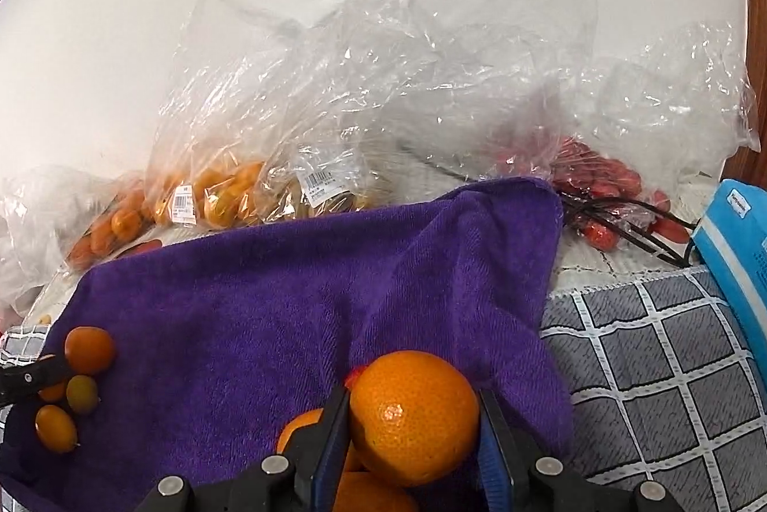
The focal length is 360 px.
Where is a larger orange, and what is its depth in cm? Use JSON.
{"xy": [413, 406], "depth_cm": 9.7}
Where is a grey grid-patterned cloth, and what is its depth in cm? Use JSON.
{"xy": [654, 359], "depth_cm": 15.2}
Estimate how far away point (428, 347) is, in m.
0.167
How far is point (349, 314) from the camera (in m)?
0.193
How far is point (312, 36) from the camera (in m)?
0.231
